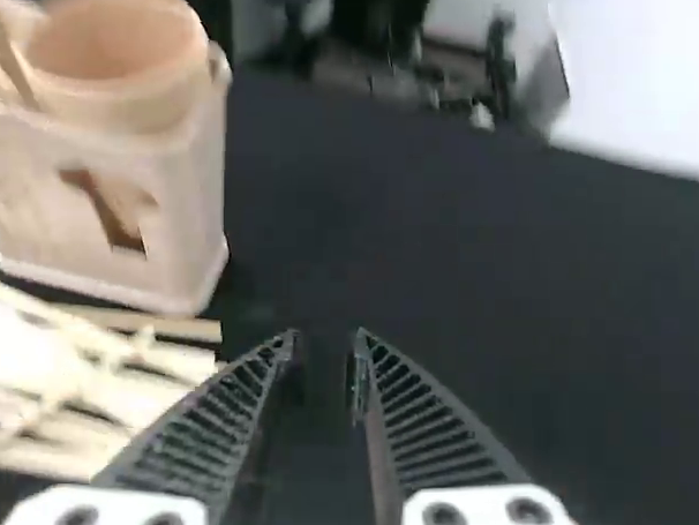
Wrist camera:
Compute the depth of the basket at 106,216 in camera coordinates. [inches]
About 11 in from the camera.
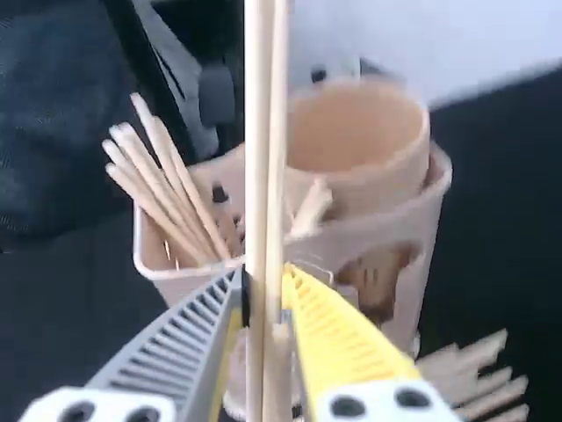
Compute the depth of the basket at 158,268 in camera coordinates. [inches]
About 8 in from the camera.
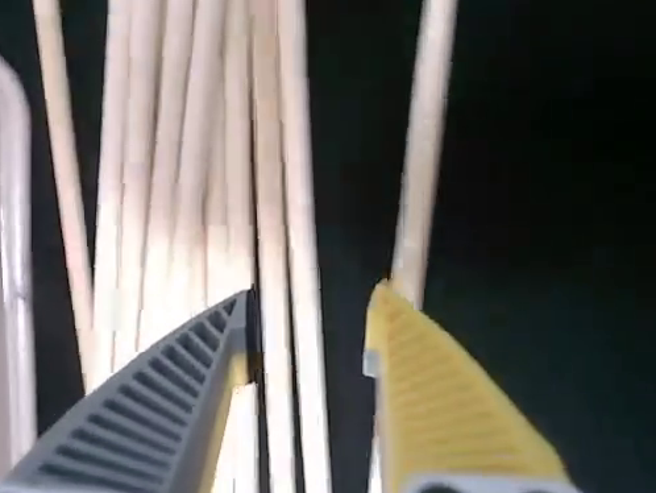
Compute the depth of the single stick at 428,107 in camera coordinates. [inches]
About 5 in from the camera.
